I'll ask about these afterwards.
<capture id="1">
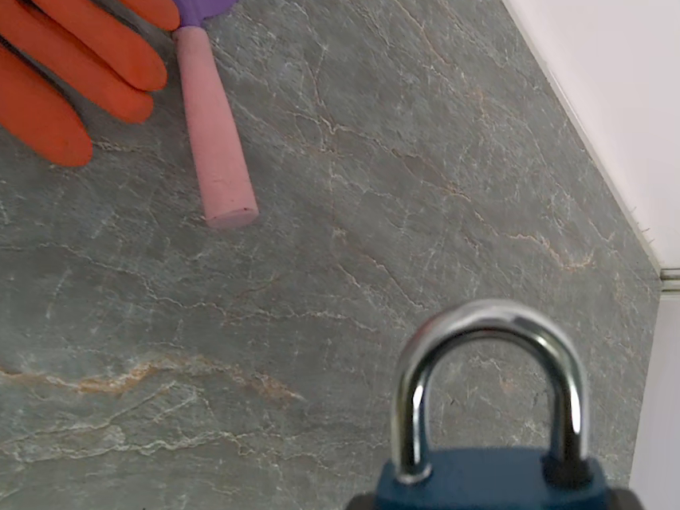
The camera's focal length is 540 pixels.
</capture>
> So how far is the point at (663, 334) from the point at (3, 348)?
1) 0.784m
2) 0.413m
1)
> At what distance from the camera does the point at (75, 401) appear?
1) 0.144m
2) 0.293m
2)
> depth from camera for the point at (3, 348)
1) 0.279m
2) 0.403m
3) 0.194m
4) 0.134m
1)
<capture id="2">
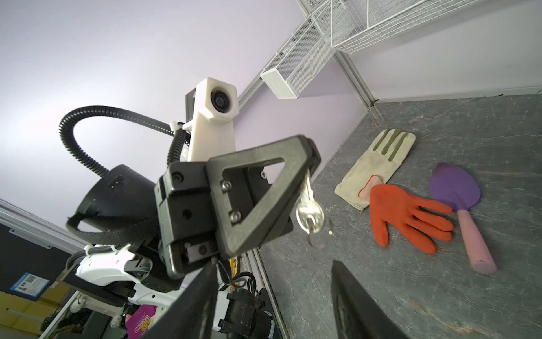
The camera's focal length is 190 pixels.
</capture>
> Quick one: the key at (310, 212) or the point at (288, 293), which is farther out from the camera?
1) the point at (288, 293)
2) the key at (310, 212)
1)
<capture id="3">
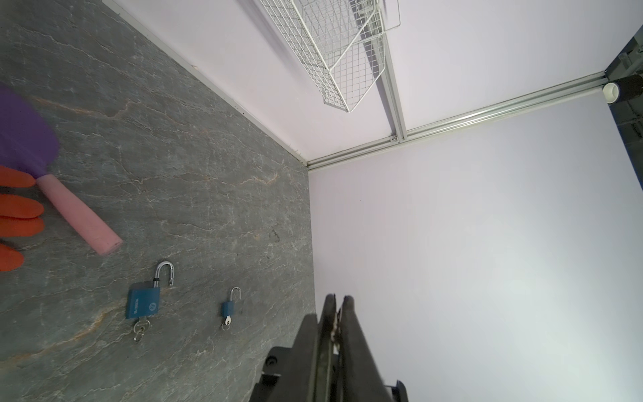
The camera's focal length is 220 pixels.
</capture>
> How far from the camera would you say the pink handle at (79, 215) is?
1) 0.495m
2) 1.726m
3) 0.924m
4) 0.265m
4)
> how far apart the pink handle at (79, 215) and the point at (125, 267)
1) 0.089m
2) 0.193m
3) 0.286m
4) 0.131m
1)
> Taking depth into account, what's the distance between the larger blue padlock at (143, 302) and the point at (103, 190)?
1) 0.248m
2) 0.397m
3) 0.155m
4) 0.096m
3)
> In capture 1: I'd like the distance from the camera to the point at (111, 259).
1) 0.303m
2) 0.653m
1)
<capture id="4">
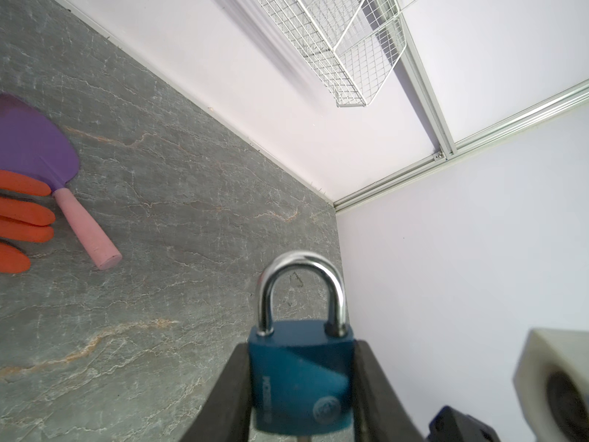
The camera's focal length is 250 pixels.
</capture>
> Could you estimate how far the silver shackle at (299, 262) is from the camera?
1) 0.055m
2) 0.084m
2)
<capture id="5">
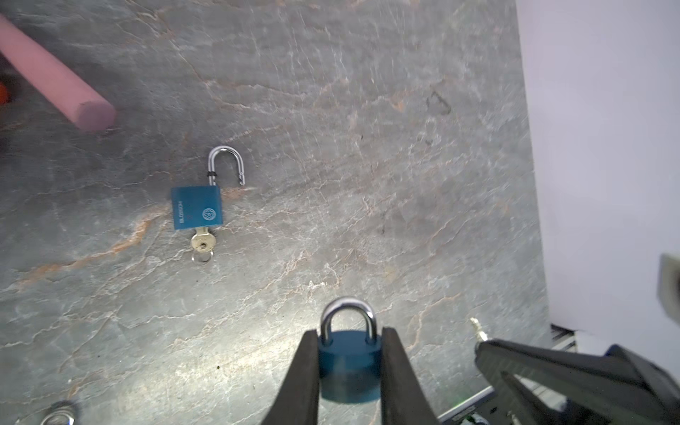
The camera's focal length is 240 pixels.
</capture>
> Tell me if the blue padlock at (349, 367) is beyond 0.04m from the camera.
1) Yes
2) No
1)
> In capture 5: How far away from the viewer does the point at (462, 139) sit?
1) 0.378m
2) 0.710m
1)
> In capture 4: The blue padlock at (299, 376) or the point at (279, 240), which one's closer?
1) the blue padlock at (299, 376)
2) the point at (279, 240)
1)
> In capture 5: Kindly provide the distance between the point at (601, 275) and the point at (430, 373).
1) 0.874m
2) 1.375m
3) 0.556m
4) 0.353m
4)
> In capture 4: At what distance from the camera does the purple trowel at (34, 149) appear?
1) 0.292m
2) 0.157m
1)
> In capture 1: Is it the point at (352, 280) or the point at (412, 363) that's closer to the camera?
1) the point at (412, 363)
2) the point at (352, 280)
1)
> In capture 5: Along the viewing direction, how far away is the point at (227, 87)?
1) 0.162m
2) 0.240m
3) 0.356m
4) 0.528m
2)
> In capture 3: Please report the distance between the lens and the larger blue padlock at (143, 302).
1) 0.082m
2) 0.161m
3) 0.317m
3)
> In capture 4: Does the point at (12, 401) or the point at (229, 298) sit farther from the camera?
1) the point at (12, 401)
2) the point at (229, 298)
2)
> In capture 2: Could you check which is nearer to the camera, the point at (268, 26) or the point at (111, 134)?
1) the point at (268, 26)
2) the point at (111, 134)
2)
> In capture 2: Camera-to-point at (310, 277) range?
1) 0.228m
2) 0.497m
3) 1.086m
2)
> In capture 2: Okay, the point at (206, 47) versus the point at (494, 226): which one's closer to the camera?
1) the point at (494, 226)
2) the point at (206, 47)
1)
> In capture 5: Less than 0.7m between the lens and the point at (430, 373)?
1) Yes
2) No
1)
